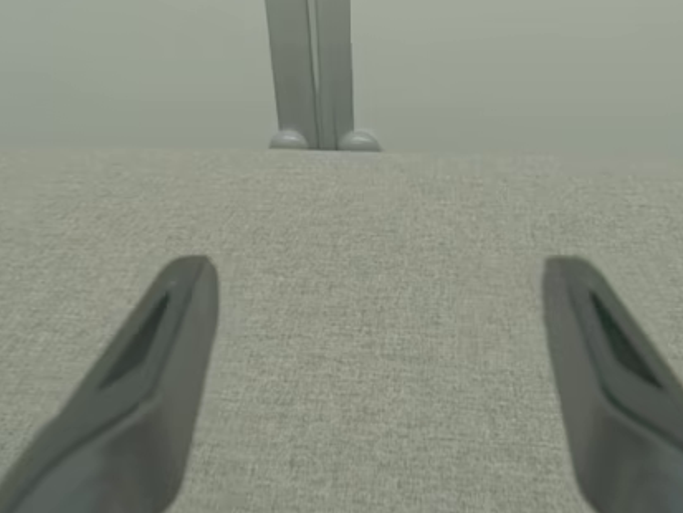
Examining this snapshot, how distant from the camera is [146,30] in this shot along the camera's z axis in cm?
75.3

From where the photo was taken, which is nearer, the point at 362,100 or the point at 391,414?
the point at 391,414

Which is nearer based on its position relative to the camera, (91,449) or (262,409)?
(91,449)

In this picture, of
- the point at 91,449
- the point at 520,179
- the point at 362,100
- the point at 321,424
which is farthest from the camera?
the point at 362,100

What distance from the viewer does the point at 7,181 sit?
446 millimetres

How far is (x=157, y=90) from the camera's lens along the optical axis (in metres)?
0.786

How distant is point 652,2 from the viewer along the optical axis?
666 mm

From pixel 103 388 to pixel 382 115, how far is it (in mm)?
699

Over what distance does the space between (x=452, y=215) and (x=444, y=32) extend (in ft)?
1.178

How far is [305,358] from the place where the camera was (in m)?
0.311

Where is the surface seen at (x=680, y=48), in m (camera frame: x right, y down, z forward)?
(0.289, -0.177, 0.685)

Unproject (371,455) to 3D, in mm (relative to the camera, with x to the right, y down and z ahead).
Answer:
(10, 65, 273)

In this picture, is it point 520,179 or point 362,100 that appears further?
point 362,100

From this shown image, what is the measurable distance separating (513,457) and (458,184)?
0.625ft

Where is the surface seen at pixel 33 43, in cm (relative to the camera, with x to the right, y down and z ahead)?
(-29.6, -20.5, 77.7)

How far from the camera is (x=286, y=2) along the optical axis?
71.7 centimetres

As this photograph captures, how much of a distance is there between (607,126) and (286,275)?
1.570 feet

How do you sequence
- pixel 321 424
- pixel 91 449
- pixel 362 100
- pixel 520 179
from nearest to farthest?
1. pixel 91 449
2. pixel 321 424
3. pixel 520 179
4. pixel 362 100

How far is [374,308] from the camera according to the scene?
0.335 meters

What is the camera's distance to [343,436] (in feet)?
0.918

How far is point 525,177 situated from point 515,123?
1.073 ft

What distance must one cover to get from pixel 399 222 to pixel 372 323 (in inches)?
3.20

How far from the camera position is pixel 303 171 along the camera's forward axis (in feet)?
1.480
